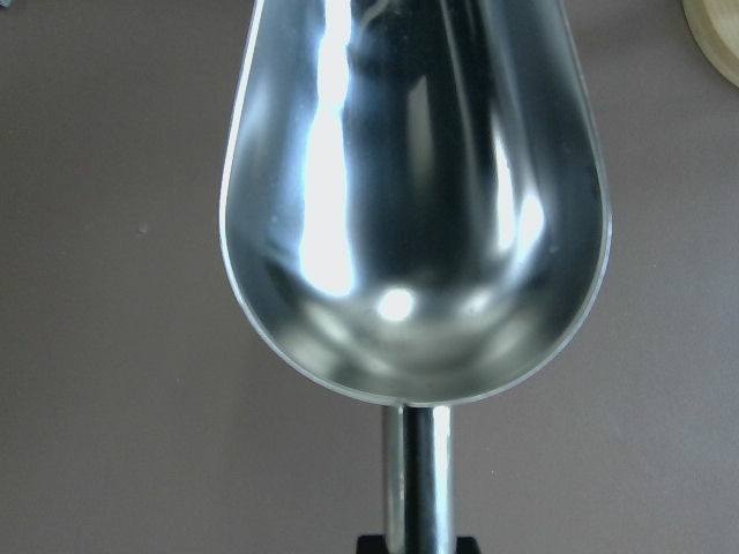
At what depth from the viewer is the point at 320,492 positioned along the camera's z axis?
1.033 ft

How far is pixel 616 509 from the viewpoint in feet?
1.013

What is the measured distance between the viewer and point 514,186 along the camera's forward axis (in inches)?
6.02

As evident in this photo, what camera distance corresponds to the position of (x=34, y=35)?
0.334 meters

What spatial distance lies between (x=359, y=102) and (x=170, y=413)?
24.4 cm

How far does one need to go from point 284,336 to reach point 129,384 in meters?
0.225

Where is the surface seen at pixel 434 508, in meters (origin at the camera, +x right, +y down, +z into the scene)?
(0.013, 0.049, 0.113)

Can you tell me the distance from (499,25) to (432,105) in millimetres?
30

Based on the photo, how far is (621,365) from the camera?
0.312 m

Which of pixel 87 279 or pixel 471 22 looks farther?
pixel 87 279

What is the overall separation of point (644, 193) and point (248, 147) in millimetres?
260

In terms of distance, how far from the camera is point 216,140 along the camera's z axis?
327 mm

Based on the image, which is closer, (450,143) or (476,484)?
(450,143)

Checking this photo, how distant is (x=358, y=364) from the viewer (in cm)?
13.9

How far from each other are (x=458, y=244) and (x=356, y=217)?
0.030 m

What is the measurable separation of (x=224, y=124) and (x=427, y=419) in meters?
0.264

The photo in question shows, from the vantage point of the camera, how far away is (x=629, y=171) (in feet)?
1.042

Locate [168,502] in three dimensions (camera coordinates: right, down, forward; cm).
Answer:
(-12.1, 13.5, 31.7)

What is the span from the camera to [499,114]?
15.3 centimetres

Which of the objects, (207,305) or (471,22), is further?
(207,305)

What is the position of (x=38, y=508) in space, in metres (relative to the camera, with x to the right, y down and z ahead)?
(-0.200, 0.140, 0.320)
